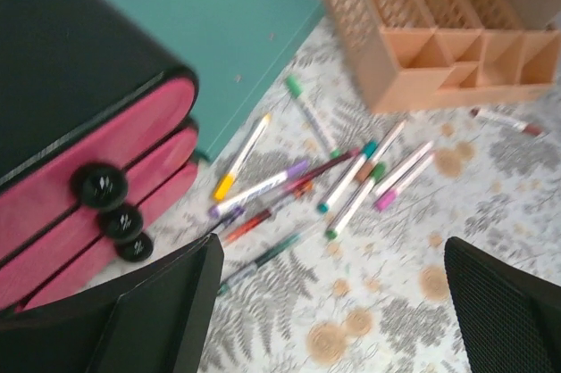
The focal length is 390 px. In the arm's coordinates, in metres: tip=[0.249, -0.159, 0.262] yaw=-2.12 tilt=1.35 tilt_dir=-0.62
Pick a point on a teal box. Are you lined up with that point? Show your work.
Teal box: pixel (233, 22)
Going straight down, the gripper lands at: (252, 324)
Error right in the picture: about -0.064 m
Error up in the picture: about 0.364 m
Picture right, in the arm's axes = (cos(yaw), sin(yaw)) = (cos(-2.12), sin(-2.12)) = (-0.522, -0.853)
Picture up, in the arm's axes = (-sin(yaw), cos(yaw)) = (0.853, -0.522)
Move = error right * picture right + error up * picture up = -0.064 * (-0.522, -0.853) + 0.364 * (0.853, -0.522) = (0.344, -0.135) m
Target = tip + move = (0.249, -0.159) + (0.344, -0.135) = (0.593, -0.294) m
Distance to move = sqrt(0.344^2 + (-0.135)^2) = 0.370 m
Lined up (within 0.02 m)? 0.370 >= 0.02, so no
